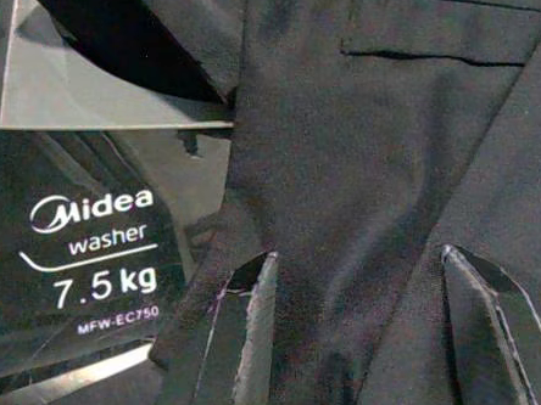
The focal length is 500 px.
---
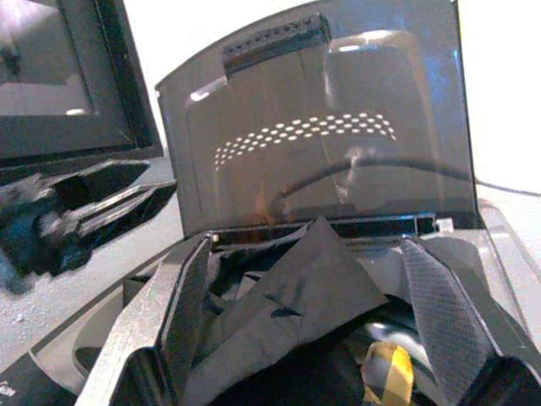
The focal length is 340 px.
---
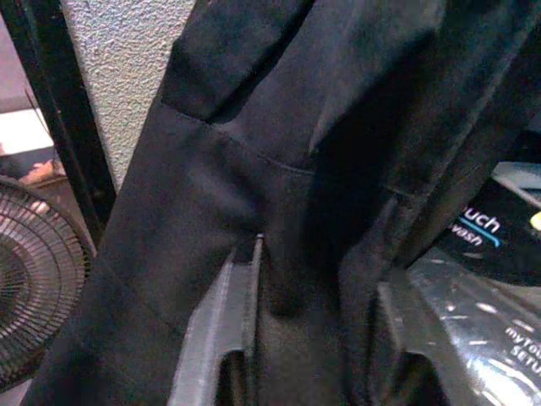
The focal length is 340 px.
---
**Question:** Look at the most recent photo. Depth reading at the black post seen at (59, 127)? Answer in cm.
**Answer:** 35.6 centimetres.

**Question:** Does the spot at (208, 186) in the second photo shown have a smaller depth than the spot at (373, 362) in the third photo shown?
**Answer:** No.

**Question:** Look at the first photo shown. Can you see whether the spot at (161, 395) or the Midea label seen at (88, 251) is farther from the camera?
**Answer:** The Midea label seen at (88, 251).

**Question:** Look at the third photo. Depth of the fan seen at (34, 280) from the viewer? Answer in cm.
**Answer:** 52.7 centimetres.

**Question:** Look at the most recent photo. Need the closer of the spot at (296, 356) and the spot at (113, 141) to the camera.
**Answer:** The spot at (296, 356).

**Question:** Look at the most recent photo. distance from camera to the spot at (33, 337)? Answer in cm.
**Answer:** 55.8 centimetres.

